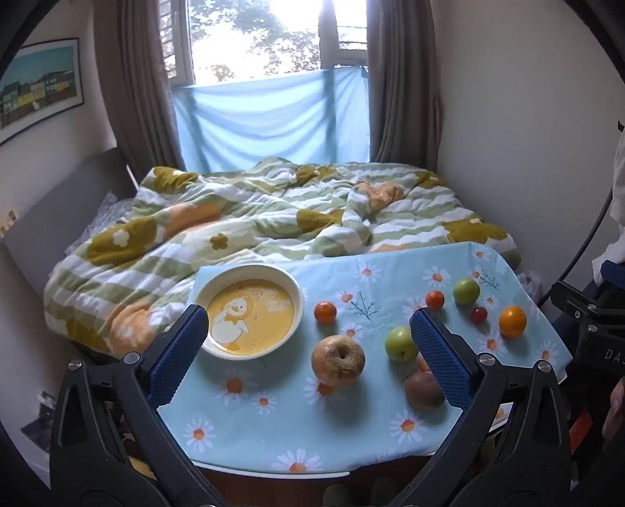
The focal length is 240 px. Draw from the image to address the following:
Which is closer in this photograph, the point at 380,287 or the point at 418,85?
the point at 380,287

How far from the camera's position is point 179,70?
1.132 meters

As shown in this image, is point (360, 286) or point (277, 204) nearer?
point (360, 286)

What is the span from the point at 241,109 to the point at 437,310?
1555mm

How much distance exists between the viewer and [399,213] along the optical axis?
3.162 feet

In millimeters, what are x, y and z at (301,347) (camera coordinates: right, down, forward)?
(-15, 169, 348)

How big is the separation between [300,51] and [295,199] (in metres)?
1.016

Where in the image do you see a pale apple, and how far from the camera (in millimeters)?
[338, 361], 270 millimeters

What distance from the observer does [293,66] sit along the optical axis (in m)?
1.261

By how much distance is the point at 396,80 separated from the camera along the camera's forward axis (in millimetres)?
1132

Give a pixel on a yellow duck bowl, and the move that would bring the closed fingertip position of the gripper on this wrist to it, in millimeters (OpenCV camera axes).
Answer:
(250, 316), offset (-104, 100, 262)

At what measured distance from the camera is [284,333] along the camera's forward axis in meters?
0.362

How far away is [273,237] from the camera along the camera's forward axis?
2.874 ft

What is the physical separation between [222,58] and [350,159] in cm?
115.2

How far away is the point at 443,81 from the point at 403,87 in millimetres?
258

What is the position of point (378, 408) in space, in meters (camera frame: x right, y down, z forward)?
(0.091, 0.230, 0.257)

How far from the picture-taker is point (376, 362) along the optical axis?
0.317 meters

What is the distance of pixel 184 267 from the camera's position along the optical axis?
75.3 cm

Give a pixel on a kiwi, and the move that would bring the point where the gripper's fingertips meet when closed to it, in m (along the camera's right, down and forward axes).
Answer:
[424, 390], offset (0.146, 0.162, 0.110)

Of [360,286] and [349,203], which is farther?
[349,203]
